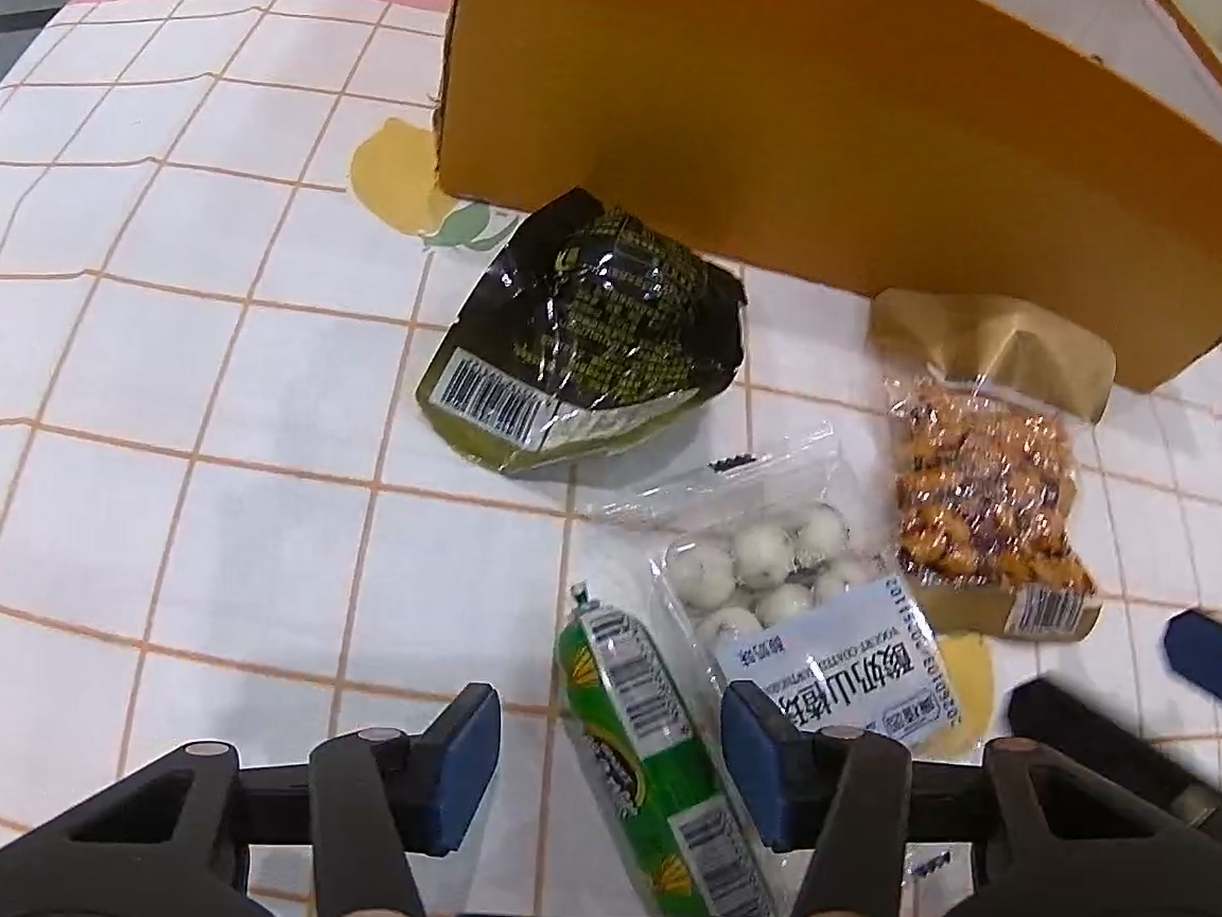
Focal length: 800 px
Does the crumpled dark green foil packet exceed the width that fits between gripper fingers opened to 13 cm? Yes or no? Answer: No.
Which way must the crumpled dark green foil packet move to reach the tall orange cardboard box at (820, 123), left or right? Answer: Right.
To reach the tall orange cardboard box at (820, 123), which vertical direction in the picture must the green plastic-wrapped roll travel? Answer: Up.
